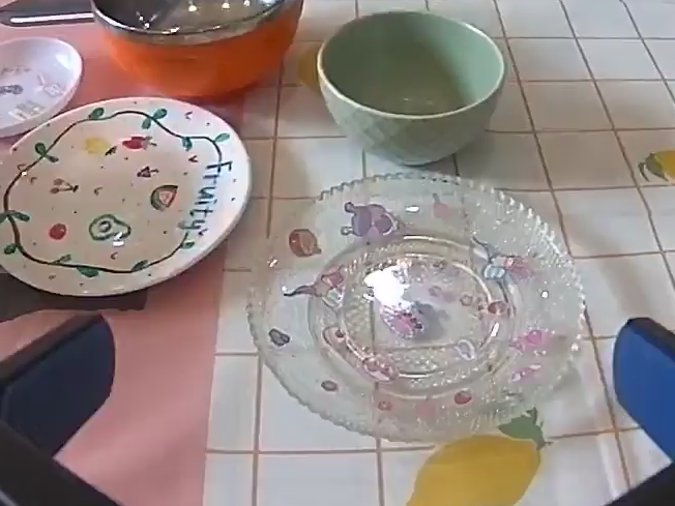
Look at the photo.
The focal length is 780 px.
lens-to-pale green bowl near <410, 82> distance (centimeters) = 44.5
the pale green bowl near <410, 82> width estimate (centimeters) = 9.8
the white plate near <111, 199> camera depth (centimeters) = 38.7
